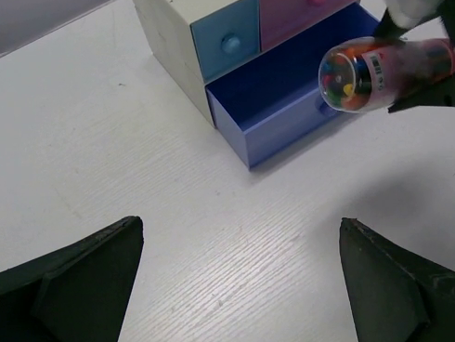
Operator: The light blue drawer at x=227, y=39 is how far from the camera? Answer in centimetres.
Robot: It's roughly 36.1 cm from the lens.
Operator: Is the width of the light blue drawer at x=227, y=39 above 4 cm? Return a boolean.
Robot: true
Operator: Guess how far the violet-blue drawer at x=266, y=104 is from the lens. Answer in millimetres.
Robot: That's 477 mm.
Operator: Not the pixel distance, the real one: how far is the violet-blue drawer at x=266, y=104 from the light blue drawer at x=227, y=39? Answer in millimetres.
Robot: My estimate is 130 mm.
